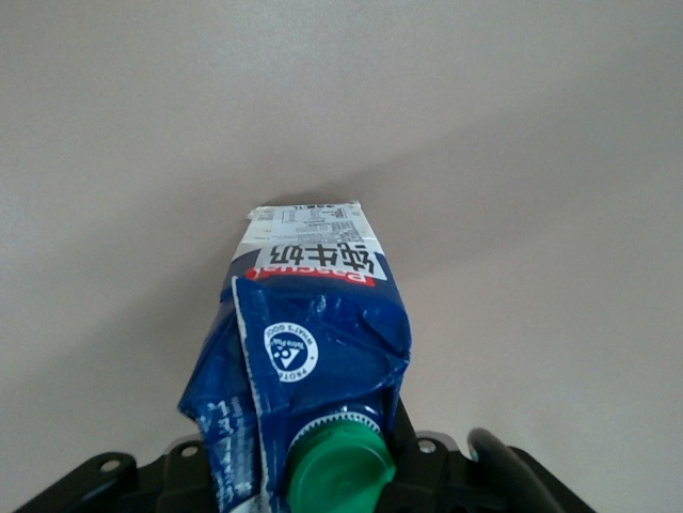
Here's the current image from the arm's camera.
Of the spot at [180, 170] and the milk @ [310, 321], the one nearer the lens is the milk @ [310, 321].
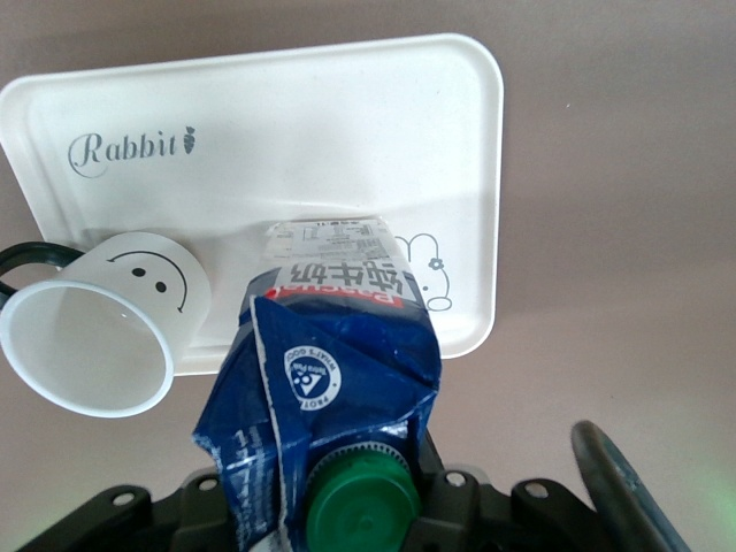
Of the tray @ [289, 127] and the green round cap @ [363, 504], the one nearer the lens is the green round cap.
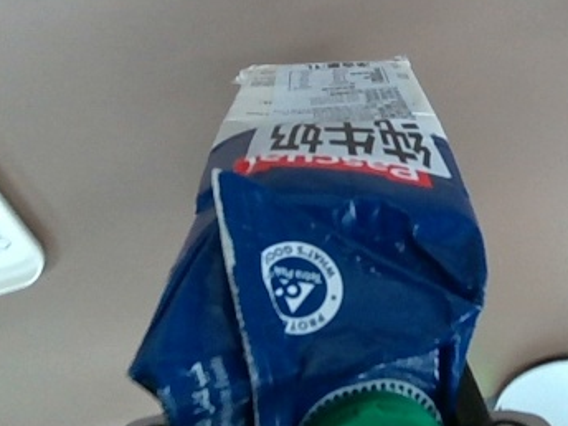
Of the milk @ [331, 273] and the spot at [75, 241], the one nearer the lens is the milk @ [331, 273].
